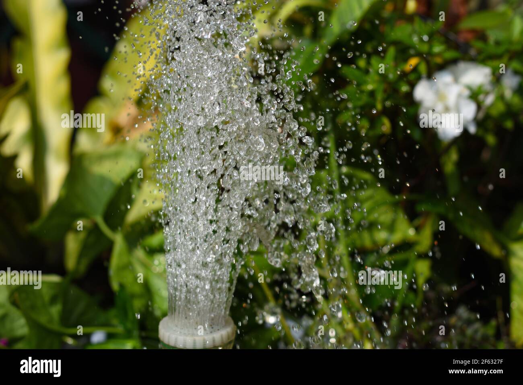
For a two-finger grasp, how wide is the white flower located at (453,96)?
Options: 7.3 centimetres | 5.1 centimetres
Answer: 5.1 centimetres
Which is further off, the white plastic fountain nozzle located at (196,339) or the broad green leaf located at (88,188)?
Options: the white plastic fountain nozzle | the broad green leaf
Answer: the broad green leaf
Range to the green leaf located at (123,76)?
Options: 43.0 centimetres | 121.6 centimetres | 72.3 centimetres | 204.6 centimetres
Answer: 72.3 centimetres
